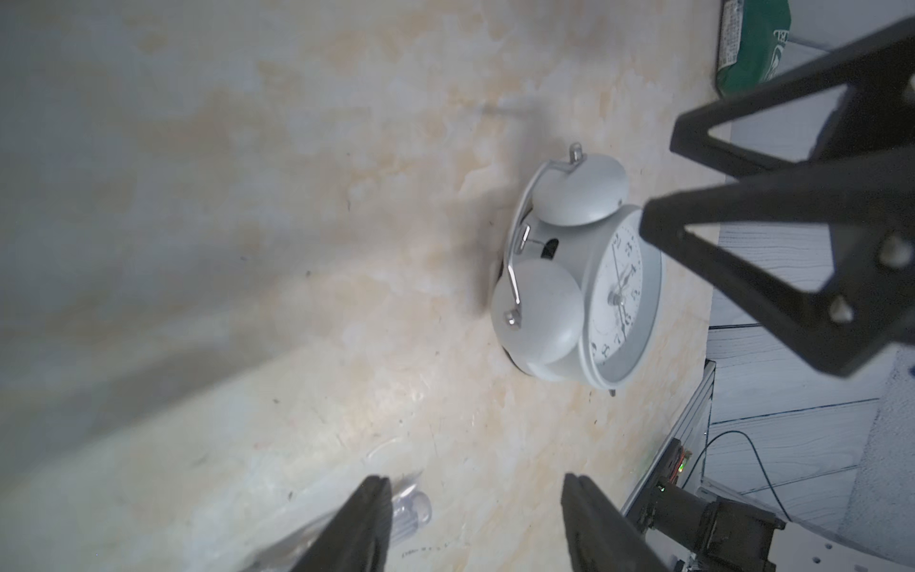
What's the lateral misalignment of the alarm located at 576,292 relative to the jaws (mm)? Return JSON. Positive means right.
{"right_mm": 51}
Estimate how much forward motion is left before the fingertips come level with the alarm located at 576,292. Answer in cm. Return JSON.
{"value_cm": 6.9}
